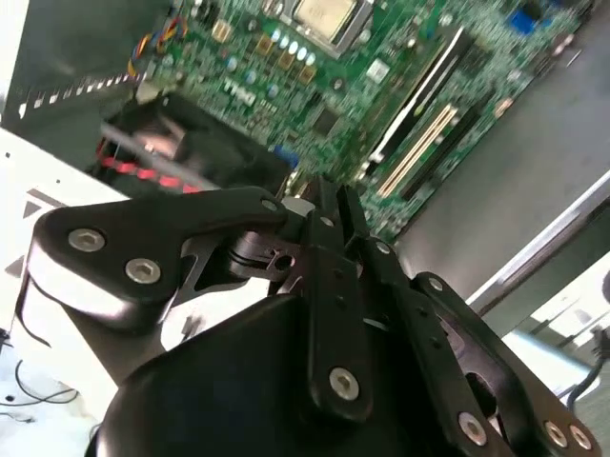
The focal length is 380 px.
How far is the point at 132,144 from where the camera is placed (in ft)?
0.555

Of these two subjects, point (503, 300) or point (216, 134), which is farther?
point (216, 134)

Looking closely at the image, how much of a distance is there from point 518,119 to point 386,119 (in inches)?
4.31

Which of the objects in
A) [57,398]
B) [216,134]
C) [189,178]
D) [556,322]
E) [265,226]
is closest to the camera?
[265,226]

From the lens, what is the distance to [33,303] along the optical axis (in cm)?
7.0

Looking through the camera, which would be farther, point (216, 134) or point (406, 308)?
point (216, 134)

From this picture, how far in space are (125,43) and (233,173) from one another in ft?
0.399

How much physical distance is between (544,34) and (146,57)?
286 mm

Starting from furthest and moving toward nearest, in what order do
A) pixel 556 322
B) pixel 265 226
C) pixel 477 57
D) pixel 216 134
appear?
1. pixel 556 322
2. pixel 477 57
3. pixel 216 134
4. pixel 265 226

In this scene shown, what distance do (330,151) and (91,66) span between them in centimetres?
17.6

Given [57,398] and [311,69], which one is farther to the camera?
[57,398]

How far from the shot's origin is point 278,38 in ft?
0.875

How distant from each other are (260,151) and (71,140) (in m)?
0.108

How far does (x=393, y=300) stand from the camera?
0.099m

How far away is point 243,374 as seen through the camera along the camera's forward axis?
6.5 centimetres

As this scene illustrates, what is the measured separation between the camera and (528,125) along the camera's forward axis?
0.853 feet

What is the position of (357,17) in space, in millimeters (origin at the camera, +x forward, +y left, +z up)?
(259, -37, 145)

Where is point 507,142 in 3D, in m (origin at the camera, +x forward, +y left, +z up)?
(0.272, -0.148, 0.061)

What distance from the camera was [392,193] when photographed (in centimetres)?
32.3

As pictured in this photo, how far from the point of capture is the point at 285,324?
81 mm

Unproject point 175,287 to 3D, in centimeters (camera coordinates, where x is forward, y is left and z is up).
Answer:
(7.3, 2.5, -1.2)

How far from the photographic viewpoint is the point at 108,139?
0.174m

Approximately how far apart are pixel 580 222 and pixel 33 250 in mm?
196
